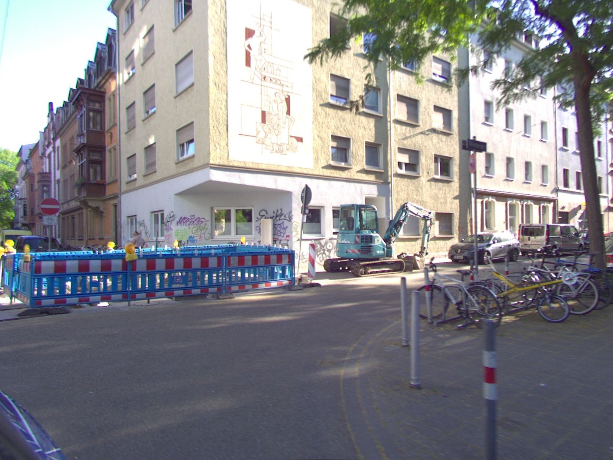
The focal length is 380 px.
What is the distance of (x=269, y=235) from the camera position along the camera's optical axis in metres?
15.7

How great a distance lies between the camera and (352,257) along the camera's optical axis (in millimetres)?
13717

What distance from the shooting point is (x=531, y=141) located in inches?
1082

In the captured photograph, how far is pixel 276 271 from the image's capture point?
10.5 meters

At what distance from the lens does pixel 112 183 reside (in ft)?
79.1

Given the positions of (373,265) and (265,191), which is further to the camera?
(265,191)

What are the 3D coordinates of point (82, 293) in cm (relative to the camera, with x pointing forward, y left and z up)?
(1131, 643, -177)

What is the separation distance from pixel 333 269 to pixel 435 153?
10715mm

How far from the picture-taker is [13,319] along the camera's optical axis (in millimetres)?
8089

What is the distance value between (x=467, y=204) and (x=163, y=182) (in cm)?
1691

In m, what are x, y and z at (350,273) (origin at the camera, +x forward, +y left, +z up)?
(15.13, -1.76, -1.67)

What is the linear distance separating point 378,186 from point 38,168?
53995 millimetres

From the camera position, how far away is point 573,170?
104 feet

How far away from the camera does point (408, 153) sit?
19.8 metres

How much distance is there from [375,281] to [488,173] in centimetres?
1593

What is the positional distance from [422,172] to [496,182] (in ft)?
24.1

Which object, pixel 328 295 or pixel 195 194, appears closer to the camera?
pixel 328 295

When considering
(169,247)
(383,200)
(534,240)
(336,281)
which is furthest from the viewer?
(534,240)

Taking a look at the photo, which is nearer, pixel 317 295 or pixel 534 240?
pixel 317 295

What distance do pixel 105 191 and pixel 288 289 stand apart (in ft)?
64.1

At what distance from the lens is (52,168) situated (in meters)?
43.2

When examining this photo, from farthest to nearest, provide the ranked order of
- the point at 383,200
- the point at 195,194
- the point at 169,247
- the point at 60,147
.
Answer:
the point at 60,147 → the point at 383,200 → the point at 169,247 → the point at 195,194

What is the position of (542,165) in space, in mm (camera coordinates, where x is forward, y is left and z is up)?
(28267, -17959, 4783)
